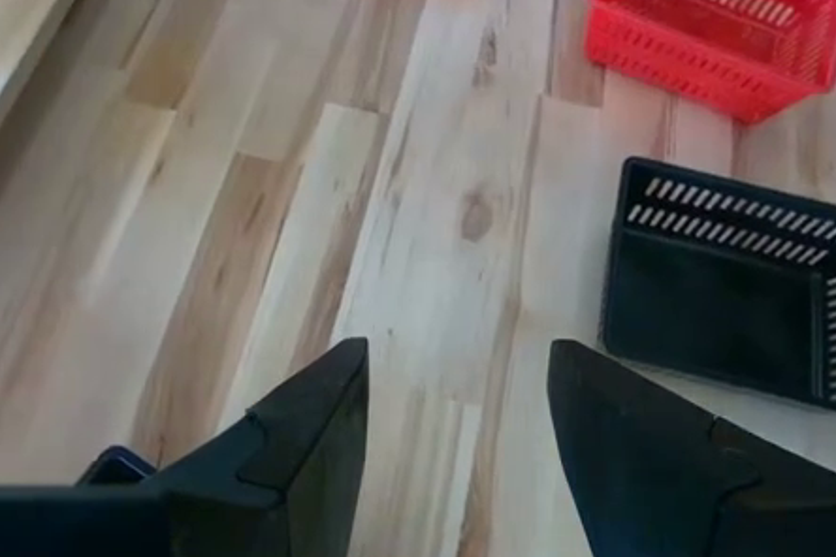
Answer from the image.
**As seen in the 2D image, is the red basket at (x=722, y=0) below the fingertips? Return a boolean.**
False.

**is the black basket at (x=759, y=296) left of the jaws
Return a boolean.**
false

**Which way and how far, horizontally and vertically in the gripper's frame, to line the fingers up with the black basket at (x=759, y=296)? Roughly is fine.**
The gripper should go 20 cm to the right and 9 cm down.

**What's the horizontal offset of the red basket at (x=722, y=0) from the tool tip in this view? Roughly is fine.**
Estimate: 21 cm to the right.

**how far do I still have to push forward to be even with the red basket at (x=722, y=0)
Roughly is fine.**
Roughly 38 cm ahead of the tips.

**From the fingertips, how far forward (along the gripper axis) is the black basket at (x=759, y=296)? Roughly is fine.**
Approximately 24 cm.

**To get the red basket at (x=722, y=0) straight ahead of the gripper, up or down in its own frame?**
In the gripper frame, pointing straight at the red basket at (x=722, y=0) requires the gripper to move up.

